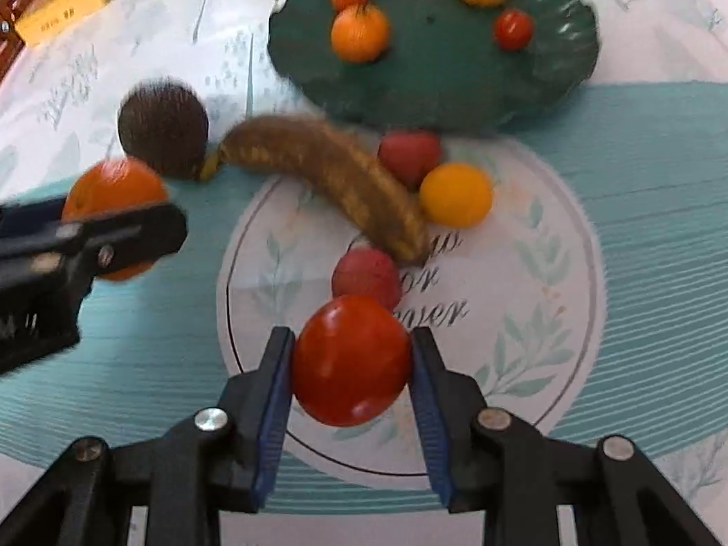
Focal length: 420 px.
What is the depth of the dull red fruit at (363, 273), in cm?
18.5
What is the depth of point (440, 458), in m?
0.078
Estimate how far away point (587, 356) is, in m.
0.173
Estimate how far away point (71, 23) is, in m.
0.471
